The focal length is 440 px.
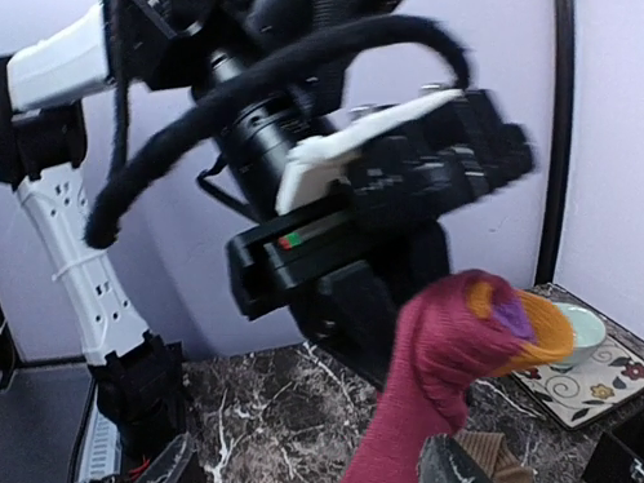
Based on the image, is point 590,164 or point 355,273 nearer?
point 355,273

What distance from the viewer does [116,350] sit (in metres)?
0.381

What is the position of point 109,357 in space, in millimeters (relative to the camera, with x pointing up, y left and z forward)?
(-110, 200, 374)

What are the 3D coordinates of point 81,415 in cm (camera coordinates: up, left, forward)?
(-23.4, 31.9, 50.1)

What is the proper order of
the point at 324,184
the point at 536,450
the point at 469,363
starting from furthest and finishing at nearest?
the point at 536,450
the point at 324,184
the point at 469,363

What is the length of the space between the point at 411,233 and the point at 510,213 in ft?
2.278

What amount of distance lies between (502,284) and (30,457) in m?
0.562

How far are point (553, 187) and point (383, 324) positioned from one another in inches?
30.15

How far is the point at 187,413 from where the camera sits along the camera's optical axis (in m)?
0.520

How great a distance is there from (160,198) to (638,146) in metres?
0.746

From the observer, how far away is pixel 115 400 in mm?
382

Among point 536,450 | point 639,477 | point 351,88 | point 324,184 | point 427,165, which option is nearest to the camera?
point 427,165

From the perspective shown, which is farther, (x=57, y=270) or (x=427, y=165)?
(x=57, y=270)

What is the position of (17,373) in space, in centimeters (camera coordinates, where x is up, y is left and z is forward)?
(-21.3, 48.2, 56.6)

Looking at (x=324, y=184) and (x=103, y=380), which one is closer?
(x=324, y=184)

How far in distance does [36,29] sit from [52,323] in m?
0.433

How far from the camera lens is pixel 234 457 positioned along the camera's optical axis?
0.457 m

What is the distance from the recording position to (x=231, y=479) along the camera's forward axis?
42.6 cm

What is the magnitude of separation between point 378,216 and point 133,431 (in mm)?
429

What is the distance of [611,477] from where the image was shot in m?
0.342

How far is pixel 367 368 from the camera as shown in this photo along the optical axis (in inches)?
7.18

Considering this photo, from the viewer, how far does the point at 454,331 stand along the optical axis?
13.0 cm

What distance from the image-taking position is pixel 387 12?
170 mm
